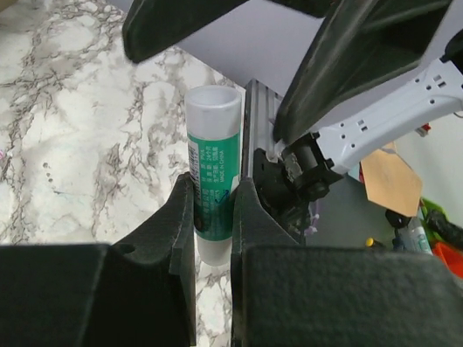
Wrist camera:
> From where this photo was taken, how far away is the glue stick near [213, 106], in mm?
Somewhere near 112 mm.
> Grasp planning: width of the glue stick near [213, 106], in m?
Something like 0.018 m.
